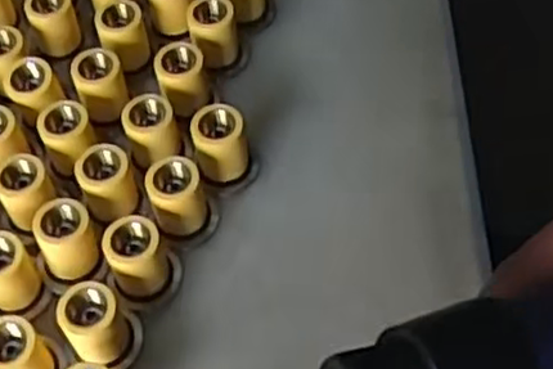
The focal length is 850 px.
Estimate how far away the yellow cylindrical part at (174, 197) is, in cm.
35.3
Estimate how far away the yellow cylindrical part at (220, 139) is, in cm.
36.6
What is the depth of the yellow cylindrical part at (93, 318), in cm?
32.2
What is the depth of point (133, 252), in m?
0.328
